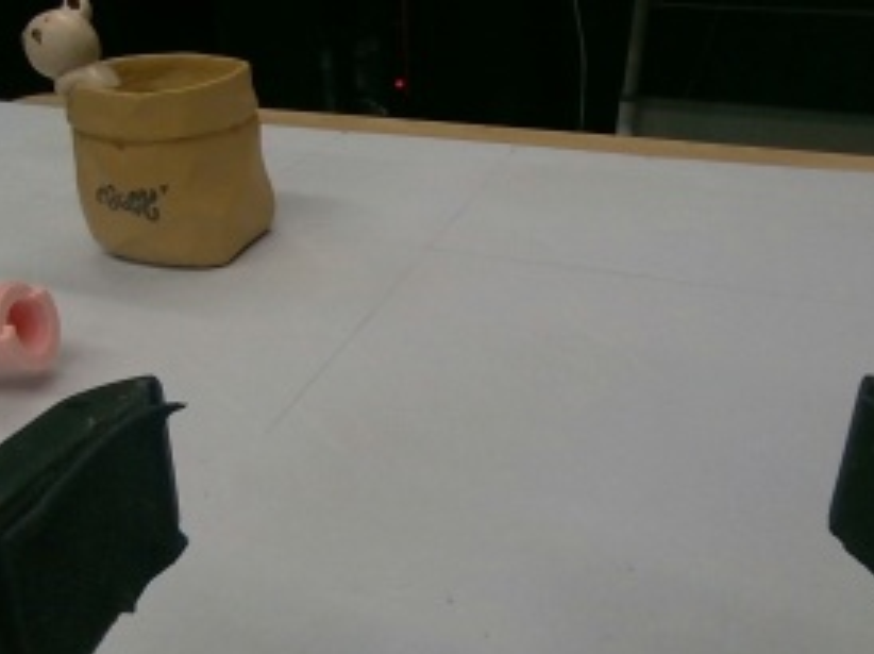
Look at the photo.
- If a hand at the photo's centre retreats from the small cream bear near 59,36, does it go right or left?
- right
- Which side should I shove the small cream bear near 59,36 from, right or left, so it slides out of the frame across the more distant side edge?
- left
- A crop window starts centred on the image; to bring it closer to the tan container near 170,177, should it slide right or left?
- left
